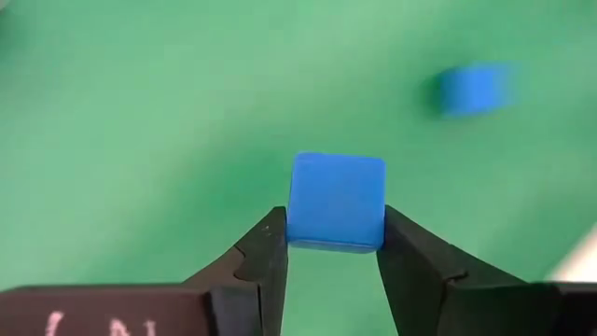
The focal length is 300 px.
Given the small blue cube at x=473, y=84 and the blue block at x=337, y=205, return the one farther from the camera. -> The small blue cube, it's more distant.
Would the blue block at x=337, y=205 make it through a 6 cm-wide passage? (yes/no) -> yes
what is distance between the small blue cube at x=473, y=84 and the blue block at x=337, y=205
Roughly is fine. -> Approximately 15 cm.
